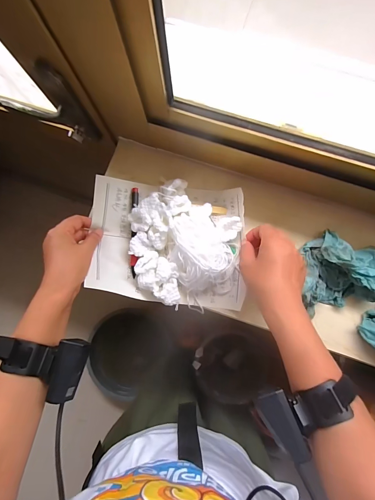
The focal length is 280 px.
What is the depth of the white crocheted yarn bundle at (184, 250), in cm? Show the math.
Edge pixels: (176, 179), (176, 305)
Actual span ≈ 18.6 cm
Apparent span = 305 - 179 = 126 px
Depth = focal length * actual span / apparent span = 280 * 18.6 / 126 = 41.3 cm
